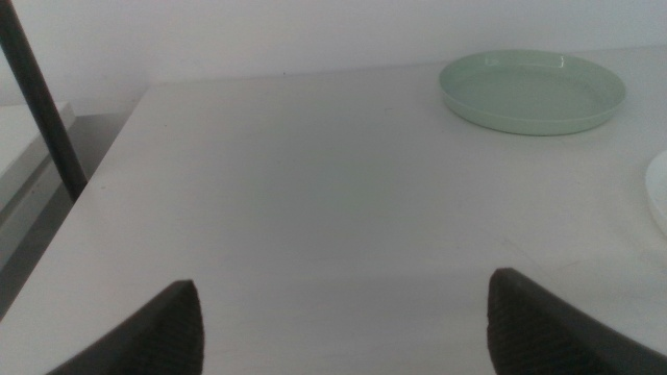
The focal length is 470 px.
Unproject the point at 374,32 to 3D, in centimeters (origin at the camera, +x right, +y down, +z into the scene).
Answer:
(5.3, -19.5, 59.8)

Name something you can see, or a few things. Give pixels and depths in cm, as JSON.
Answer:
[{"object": "mint green bowl", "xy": [532, 93], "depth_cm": 53.1}, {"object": "dark pole", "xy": [43, 104], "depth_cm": 37.3}]

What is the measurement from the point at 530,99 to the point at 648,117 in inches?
4.42

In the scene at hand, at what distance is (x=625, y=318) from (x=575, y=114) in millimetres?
273

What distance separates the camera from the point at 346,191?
394 mm

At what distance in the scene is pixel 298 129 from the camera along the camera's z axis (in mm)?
494

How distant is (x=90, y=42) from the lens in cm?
58.2

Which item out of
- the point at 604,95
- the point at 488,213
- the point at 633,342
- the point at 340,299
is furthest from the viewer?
the point at 604,95

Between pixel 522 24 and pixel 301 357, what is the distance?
52.3 cm

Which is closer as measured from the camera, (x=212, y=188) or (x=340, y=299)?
(x=340, y=299)

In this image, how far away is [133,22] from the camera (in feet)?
1.88

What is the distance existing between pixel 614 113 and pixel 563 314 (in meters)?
0.44

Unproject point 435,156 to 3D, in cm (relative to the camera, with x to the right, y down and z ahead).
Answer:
(9.4, -2.8, 43.2)

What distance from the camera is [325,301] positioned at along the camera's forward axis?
294 mm

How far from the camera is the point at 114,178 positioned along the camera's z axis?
0.43 m

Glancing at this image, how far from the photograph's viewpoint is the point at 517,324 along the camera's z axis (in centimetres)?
10.2

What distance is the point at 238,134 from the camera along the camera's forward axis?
1.616 feet

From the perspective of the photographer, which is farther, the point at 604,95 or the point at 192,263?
the point at 604,95
